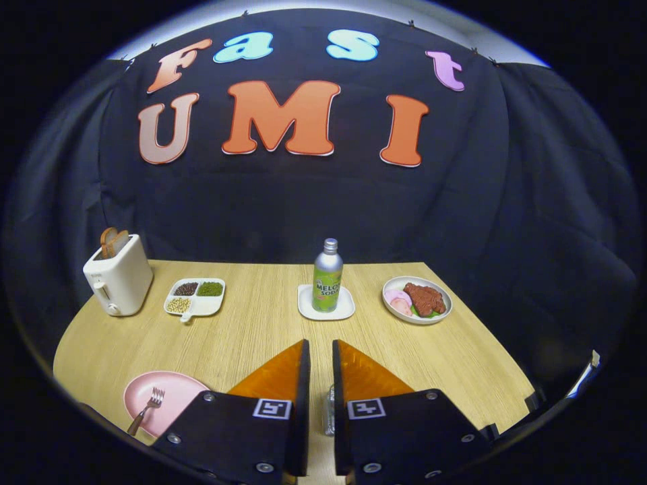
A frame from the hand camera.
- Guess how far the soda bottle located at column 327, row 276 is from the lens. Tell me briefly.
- Maybe 45.1 cm.
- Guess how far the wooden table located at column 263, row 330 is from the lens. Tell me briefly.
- Maybe 43.7 cm.
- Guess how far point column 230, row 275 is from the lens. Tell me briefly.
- Maybe 63.3 cm.
